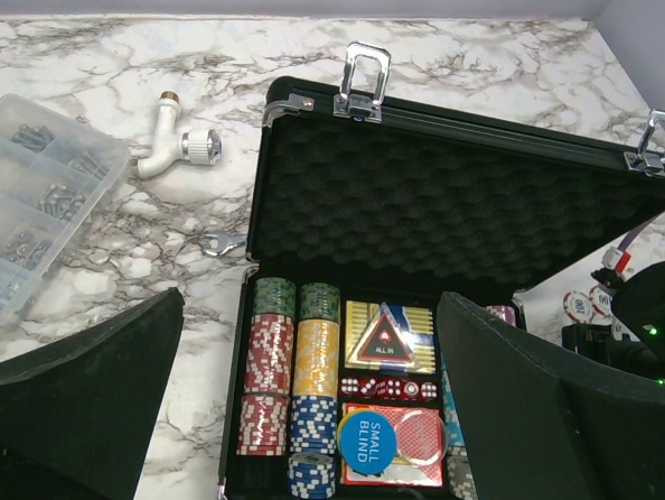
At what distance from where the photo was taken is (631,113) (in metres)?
0.713

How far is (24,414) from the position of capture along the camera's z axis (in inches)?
2.87

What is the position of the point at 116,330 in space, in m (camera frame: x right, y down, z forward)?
(-0.053, 0.020, 0.107)

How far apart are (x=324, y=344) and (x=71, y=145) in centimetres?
32.3

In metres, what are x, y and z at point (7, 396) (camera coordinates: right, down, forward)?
(-0.052, 0.024, 0.069)

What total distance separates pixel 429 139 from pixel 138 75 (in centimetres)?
41.0

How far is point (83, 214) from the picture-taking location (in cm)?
40.6

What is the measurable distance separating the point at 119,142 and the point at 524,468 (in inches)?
18.43

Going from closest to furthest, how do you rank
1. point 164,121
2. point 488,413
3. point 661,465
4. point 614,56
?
1. point 661,465
2. point 488,413
3. point 164,121
4. point 614,56

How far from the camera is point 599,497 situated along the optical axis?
67 millimetres

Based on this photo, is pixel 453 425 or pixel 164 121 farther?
pixel 164 121

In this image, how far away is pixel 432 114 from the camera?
26.5 centimetres

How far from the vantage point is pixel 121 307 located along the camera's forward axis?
0.410 m

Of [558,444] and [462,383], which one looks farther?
[462,383]

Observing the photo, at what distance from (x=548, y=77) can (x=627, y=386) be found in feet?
2.489

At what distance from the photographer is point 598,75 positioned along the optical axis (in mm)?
736

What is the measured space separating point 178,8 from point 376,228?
1.428 feet

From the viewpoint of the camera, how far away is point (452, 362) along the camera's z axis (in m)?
0.135

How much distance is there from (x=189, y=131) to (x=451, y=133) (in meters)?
0.310

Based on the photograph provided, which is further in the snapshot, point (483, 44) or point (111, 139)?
point (483, 44)

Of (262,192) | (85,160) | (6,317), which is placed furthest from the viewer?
(85,160)

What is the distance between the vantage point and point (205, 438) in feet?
1.249

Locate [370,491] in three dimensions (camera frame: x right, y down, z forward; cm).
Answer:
(3.2, 20.3, 36.8)
